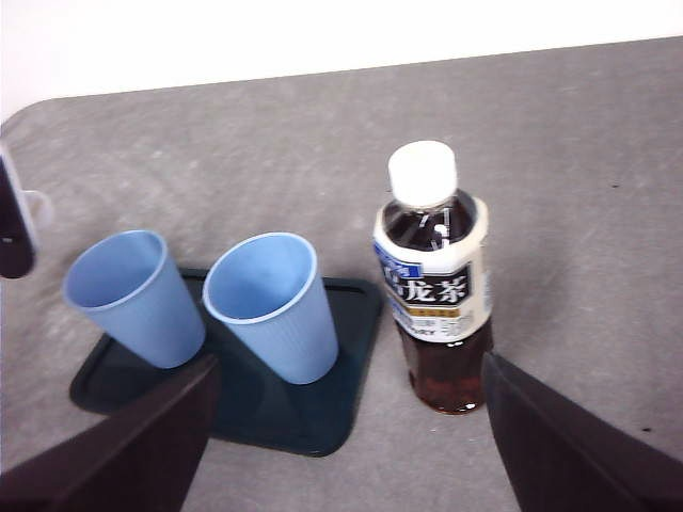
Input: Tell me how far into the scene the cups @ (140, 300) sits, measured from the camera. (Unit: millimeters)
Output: approximately 355mm
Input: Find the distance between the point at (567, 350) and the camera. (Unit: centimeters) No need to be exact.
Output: approximately 36cm
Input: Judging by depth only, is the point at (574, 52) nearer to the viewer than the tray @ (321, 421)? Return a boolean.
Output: false
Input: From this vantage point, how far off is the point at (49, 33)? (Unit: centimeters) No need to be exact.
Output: approximately 79cm
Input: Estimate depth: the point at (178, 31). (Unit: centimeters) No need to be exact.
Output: approximately 74cm
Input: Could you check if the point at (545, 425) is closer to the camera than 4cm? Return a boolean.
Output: false
